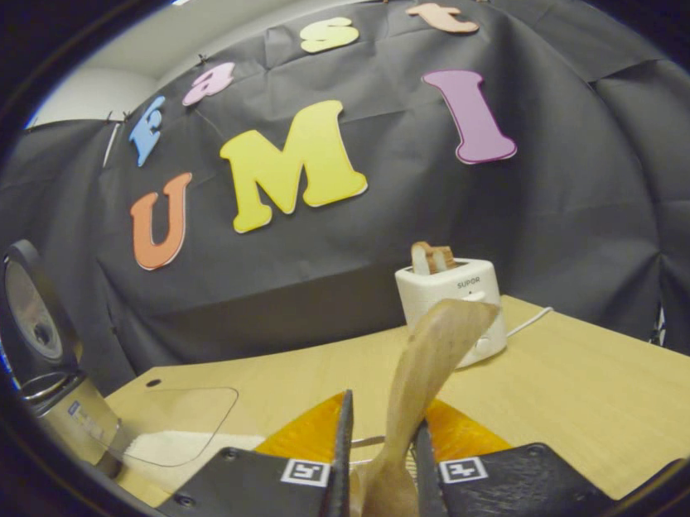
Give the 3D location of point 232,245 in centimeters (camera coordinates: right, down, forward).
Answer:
(-29.6, -4.7, 67.5)

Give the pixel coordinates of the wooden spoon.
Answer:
[417,401]

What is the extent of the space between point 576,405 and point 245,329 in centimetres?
73.6

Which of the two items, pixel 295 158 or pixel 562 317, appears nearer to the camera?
pixel 562 317

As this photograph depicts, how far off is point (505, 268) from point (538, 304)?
135 mm

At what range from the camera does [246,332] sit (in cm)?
68.5

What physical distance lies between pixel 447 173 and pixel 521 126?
0.803ft

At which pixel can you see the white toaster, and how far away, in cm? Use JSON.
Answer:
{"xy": [454, 289], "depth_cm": 34.8}

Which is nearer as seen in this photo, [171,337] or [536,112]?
[536,112]

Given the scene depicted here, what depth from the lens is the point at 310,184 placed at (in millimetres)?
610

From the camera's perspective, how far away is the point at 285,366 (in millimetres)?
559

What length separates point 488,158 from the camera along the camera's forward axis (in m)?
0.50

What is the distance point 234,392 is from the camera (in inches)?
18.14

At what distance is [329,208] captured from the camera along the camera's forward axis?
0.60 metres

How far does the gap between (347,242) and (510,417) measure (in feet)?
1.60

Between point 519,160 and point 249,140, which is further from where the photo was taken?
point 249,140

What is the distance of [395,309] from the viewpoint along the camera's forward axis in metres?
0.61

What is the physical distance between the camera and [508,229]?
0.53 meters

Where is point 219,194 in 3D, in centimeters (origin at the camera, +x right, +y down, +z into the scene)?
(-35.2, -21.2, 68.9)
